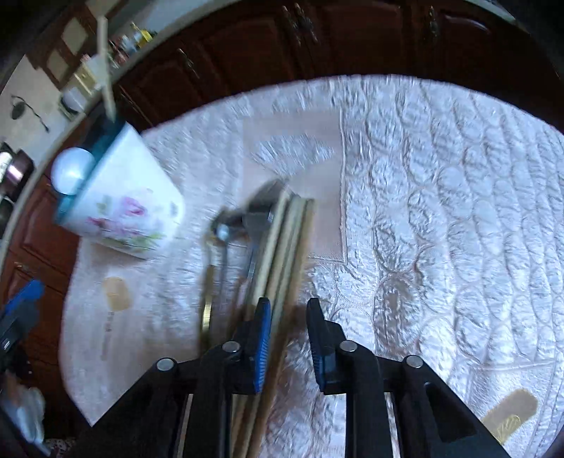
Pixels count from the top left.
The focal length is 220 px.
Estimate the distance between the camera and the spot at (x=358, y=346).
7.8 centimeters
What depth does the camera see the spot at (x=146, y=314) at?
17.0 centimeters
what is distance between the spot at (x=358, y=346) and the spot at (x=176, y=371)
7.1 centimeters
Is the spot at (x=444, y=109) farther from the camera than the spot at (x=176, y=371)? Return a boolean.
True
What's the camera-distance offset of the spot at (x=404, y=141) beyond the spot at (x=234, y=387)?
7.2 centimeters
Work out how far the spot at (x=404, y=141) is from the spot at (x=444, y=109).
5.7 centimeters
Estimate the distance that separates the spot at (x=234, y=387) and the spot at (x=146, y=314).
15.4 centimeters
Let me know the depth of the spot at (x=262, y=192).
17.6 centimeters
